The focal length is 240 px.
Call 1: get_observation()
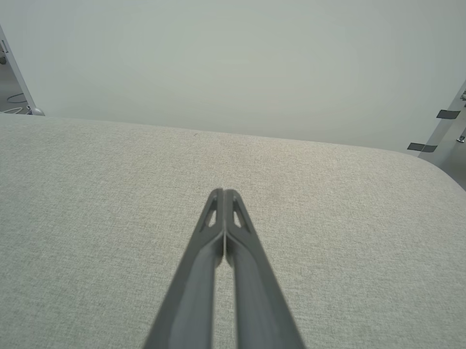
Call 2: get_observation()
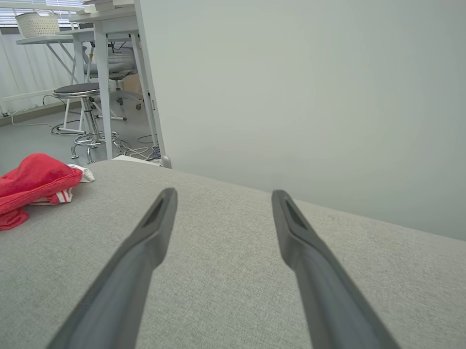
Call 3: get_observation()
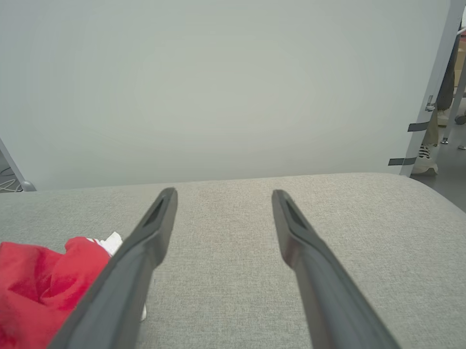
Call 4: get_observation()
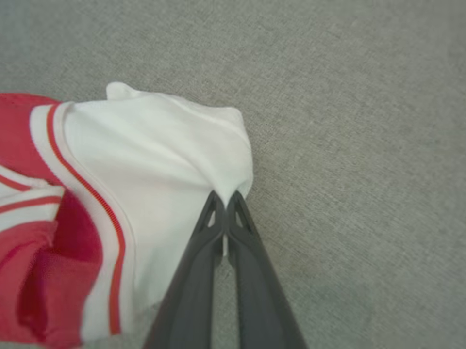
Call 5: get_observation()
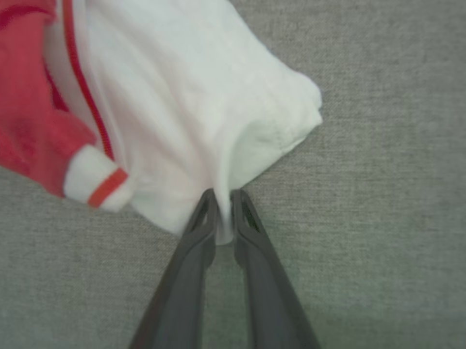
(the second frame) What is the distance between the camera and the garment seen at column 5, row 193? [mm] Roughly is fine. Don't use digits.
Three hundred sixty-two millimetres.

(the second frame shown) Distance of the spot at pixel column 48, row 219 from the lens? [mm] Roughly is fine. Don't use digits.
Three hundred ninety millimetres.

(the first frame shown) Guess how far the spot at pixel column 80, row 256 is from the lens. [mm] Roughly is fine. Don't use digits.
Two hundred twenty-three millimetres.

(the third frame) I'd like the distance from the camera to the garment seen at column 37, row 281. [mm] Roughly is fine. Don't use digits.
One hundred eighty-eight millimetres.

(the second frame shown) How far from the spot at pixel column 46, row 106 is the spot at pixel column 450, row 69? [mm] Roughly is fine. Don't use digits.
Three thousand five hundred eighty-six millimetres.

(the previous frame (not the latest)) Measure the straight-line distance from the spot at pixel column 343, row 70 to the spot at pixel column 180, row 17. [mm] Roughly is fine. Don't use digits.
One hundred fifteen millimetres.

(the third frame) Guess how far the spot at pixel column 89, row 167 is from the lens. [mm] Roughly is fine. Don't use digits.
Seven hundred twenty-five millimetres.

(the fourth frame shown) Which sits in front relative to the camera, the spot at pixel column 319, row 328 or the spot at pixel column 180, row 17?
The spot at pixel column 319, row 328.

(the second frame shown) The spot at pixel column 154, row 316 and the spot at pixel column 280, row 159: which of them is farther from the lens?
The spot at pixel column 280, row 159.

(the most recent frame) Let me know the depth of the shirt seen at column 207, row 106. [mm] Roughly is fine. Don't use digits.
Ninety millimetres.

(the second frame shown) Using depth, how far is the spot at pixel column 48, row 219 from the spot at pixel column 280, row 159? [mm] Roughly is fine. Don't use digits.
Five hundred forty-nine millimetres.

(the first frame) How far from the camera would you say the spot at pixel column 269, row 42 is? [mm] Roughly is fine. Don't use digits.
Five hundred thirty-seven millimetres.

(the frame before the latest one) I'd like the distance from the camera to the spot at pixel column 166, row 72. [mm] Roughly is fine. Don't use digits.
One hundred fifty-four millimetres.

